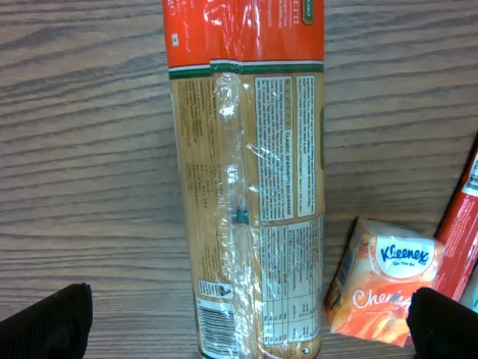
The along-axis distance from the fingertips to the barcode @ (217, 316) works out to 8 centimetres.
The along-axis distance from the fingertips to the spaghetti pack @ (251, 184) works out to 8 centimetres.
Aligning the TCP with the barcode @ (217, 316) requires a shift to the left.
